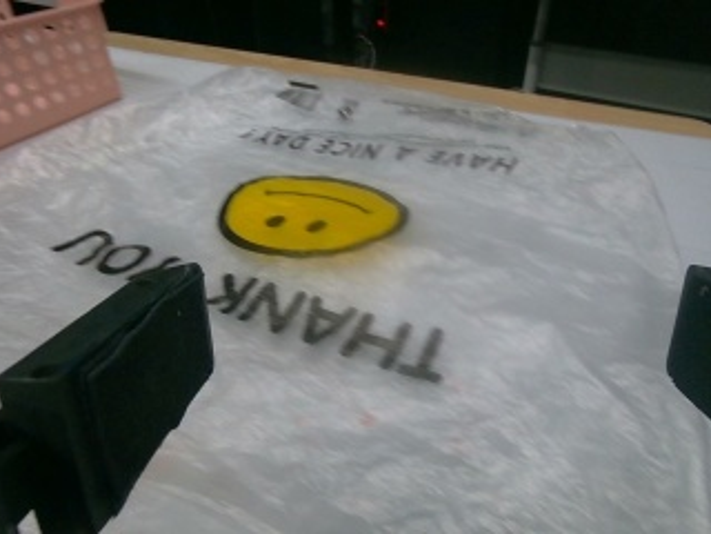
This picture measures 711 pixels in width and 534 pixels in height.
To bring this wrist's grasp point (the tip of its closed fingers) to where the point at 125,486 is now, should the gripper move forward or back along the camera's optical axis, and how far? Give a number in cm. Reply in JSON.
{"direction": "back", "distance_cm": 4.3}

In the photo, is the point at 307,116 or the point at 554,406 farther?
the point at 307,116

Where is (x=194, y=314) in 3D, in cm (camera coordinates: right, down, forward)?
(-2.8, 0.8, 8.7)

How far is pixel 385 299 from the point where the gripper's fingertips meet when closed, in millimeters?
124

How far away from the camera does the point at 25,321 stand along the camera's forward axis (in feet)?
0.811

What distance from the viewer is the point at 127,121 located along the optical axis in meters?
0.426

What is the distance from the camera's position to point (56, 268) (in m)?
0.277

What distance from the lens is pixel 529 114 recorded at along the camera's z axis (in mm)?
390

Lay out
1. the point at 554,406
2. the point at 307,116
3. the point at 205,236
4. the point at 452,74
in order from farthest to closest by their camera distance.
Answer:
1. the point at 452,74
2. the point at 307,116
3. the point at 205,236
4. the point at 554,406

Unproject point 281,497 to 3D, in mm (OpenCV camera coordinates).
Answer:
(-25, 78, 166)

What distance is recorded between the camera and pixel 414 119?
37.8cm

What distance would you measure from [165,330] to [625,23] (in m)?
1.715

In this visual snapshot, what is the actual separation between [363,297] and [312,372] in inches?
1.94

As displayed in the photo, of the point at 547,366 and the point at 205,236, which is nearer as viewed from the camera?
the point at 547,366

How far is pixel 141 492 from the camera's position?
0.174 meters

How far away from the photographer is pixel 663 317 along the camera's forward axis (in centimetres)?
20.9

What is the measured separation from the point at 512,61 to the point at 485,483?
173.7 cm

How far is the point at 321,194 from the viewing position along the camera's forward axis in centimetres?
31.1

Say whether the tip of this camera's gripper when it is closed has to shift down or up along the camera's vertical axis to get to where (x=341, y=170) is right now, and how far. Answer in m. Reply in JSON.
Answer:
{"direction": "up", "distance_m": 0.073}

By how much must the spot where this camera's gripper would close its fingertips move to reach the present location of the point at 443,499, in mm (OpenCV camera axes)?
(9, 69, 43)

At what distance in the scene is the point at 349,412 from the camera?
0.615ft

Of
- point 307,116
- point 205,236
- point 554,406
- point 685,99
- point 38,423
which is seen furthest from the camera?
point 685,99

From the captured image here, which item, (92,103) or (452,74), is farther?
(452,74)

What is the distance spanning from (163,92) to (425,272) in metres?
0.360

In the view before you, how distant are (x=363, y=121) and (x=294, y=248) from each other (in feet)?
0.524

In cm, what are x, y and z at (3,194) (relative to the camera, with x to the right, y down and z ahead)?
(-23.4, -4.8, 34.3)

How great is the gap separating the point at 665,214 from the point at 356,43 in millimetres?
1900
